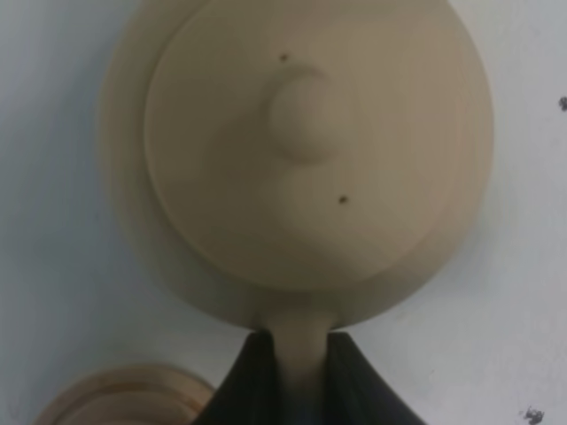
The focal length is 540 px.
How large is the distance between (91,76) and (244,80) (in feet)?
0.222

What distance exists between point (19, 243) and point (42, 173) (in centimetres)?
2.3

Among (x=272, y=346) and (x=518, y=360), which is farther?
(x=518, y=360)

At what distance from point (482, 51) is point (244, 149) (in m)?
0.089

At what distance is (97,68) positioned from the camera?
0.557 feet

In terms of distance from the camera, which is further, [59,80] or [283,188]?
[59,80]

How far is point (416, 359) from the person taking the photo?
0.550 ft

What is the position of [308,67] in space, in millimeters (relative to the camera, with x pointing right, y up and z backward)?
(5, 35, -126)

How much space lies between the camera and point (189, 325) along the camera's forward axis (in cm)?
16.9

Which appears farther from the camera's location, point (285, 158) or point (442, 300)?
point (442, 300)

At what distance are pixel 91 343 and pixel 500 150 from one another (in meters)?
0.141

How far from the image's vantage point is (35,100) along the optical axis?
0.170m

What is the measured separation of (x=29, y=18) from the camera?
0.170 metres

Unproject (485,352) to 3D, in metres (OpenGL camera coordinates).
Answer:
(0.061, -0.042, -0.167)

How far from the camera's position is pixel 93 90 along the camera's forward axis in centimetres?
17.0

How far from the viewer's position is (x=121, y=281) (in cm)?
16.9

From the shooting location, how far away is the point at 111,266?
0.556 feet

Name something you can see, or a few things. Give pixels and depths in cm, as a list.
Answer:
- lidded teapot (310, 150): 12.5 cm
